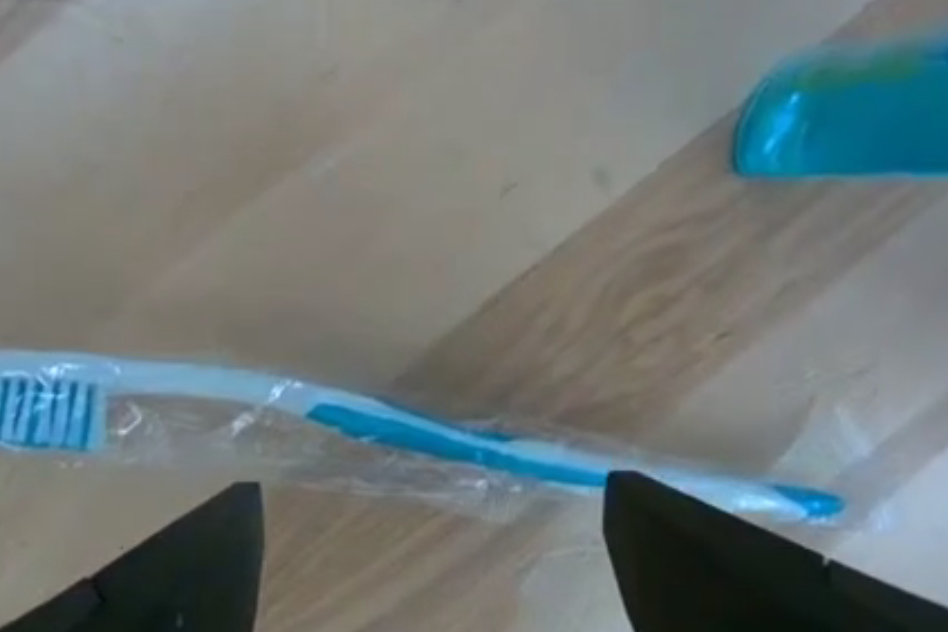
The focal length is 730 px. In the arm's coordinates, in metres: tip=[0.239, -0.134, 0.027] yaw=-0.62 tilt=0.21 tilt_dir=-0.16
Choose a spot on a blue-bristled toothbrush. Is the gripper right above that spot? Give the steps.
Blue-bristled toothbrush: pixel (19, 400)
Spot straight below the gripper: (398, 403)
Gap right in the picture ≈ -0.068 m
Gap up in the picture ≈ 0.006 m
Picture right, in the arm's axes = (cos(yaw), sin(yaw)) = (cos(-0.62), sin(-0.62)) = (0.814, -0.581)
Picture up, in the arm's axes = (-sin(yaw), cos(yaw)) = (0.581, 0.814)
Move = gap right × picture right + gap up × picture up = -0.068 × (0.814, -0.581) + 0.006 × (0.581, 0.814) = (-0.052, 0.044) m
New position = tip + move = (0.239, -0.134) + (-0.052, 0.044) = (0.187, -0.090) m
Length of the move = √((-0.052)² + 0.044²) = 0.068 m
Lined up (within 0.02 m)? 0.068 ≥ 0.02, so no
